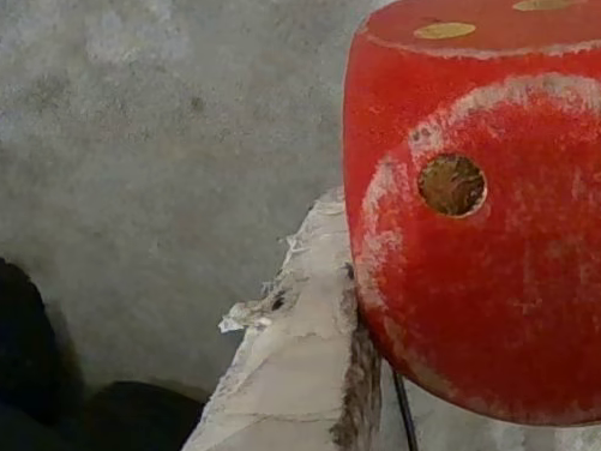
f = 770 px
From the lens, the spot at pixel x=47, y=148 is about 0.48 m away.
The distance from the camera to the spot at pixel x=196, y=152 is 0.45 m.
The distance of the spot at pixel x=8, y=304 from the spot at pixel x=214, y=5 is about 0.21 m.
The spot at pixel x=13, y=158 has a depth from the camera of 0.48 m.
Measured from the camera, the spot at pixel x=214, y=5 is 0.42 m away.
